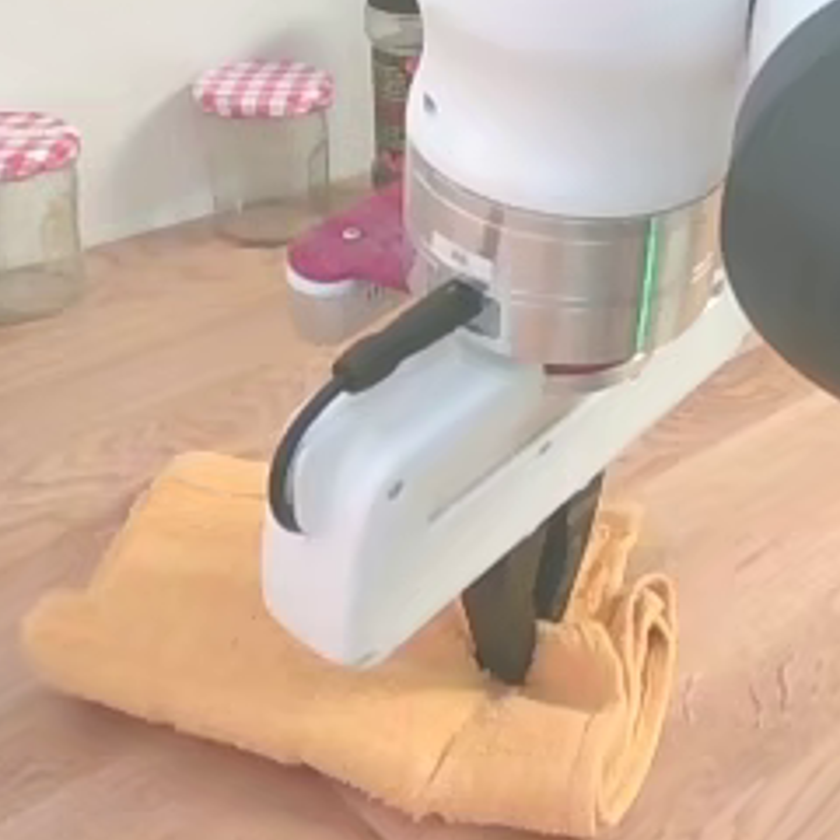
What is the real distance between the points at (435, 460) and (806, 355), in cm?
11.9
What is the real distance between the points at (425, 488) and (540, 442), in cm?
5.3
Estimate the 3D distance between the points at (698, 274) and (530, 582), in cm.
13.8
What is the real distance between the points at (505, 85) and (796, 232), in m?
0.101
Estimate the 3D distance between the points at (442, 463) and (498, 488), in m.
0.037
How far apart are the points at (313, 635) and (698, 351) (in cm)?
16.3
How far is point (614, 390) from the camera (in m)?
0.415
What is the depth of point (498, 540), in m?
0.391
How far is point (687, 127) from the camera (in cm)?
32.9
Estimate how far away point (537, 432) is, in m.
0.387
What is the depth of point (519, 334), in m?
0.350
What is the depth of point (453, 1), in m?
0.309
